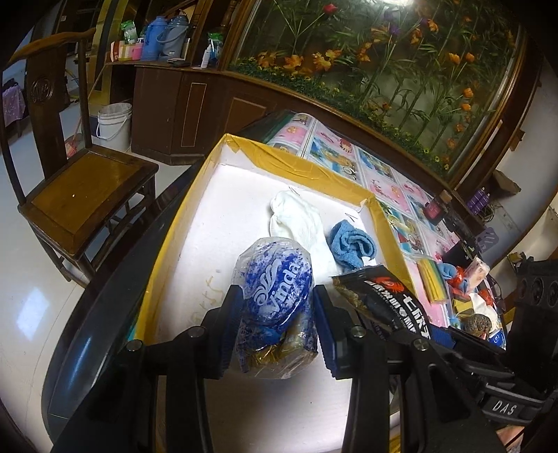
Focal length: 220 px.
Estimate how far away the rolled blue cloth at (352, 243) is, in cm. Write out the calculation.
Physical size ≈ 4.2 cm
Edges: (334, 259), (365, 232)
Apparent size = √((365 - 334)² + (259 - 232)²) = 41 px
Depth = focal length · physical size / apparent size = 220 · 4.2 / 41 = 22.5 cm
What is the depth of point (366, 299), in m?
0.137
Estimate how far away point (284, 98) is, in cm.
111.0
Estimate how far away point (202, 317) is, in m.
0.138
